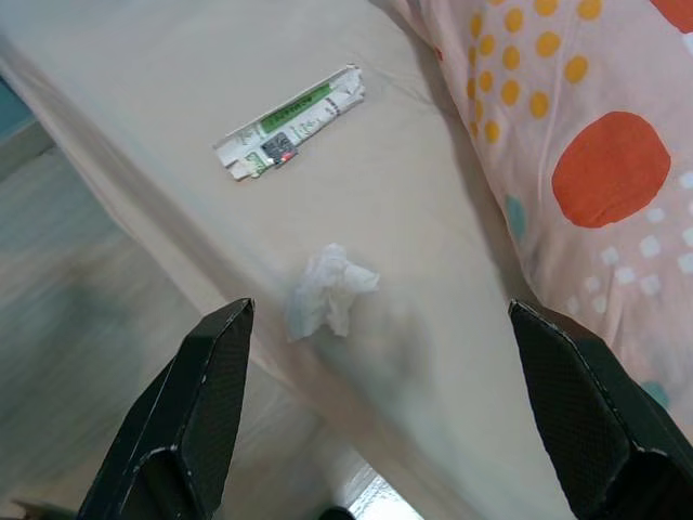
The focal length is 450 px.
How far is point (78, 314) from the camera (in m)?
0.834
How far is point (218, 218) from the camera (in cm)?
36.9
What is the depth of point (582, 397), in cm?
7.8
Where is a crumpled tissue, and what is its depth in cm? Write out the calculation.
Pixel: (328, 289)
Edges: (301, 338), (350, 261)
Size in the image = √((350 − 301)² + (338 − 261)²) = 91 px
Real size ≈ 6.5 cm
Depth = focal length × real size ÷ size in the image = 450 × 6.5 ÷ 91 = 32.1 cm
